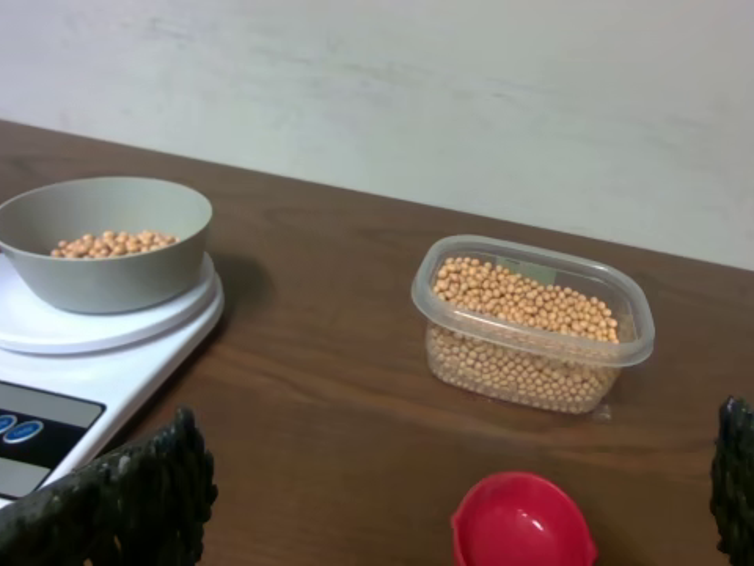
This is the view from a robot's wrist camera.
**Determine if the bowl at (71, 209) is positioned left of the end effector. Format: JSON**
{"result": true}

**Give me the in-plane correction for aiming the gripper at the red scoop. (in cm) Format: JSON Positive means right and down.**
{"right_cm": 3.2, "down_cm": 14.4}

**How far to go forward till I'm level with the scale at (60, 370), in cm? Format: JSON**
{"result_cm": 17.2}

**Robot, how far forward along the tool axis is the red scoop from your fingertips, in cm? Format: JSON**
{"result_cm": 11.0}

**Does the scale appear on the right-hand side relative to the gripper? Format: JSON**
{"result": false}

